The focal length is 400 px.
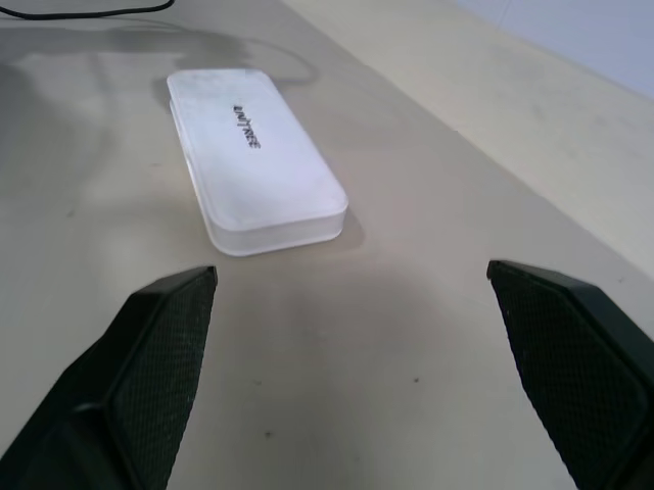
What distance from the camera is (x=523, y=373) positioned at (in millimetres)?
85

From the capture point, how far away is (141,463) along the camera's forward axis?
0.061 meters

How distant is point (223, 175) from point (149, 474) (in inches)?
8.02

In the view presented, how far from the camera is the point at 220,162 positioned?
256mm

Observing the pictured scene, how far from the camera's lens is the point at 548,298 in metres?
0.077

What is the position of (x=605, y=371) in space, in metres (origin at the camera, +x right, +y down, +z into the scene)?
(0.044, 0.020, 0.062)

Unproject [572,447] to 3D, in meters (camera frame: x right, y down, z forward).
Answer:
(0.043, 0.035, 0.069)

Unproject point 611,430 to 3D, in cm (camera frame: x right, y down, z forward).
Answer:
(4.4, 2.8, 6.1)

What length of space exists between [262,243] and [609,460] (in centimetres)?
19.5

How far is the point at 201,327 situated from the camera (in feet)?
0.301

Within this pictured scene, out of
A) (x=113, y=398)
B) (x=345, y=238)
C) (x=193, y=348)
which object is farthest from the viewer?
(x=345, y=238)

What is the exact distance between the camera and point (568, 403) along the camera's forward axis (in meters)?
0.070

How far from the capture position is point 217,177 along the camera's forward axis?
0.247m

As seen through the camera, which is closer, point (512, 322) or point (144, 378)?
point (144, 378)

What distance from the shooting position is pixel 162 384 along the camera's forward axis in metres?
0.069

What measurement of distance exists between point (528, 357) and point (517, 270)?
19mm

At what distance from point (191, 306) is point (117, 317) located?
0.061ft

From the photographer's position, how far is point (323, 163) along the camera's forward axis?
27.4 cm

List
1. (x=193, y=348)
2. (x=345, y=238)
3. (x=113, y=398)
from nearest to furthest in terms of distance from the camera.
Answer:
(x=113, y=398), (x=193, y=348), (x=345, y=238)

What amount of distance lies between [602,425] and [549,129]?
446mm

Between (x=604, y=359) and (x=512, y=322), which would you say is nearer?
(x=604, y=359)
